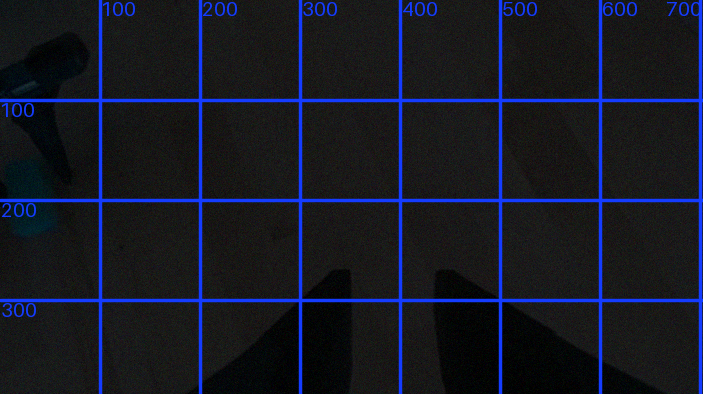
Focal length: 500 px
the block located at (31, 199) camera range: 38 cm.
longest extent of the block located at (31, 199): 6 cm.
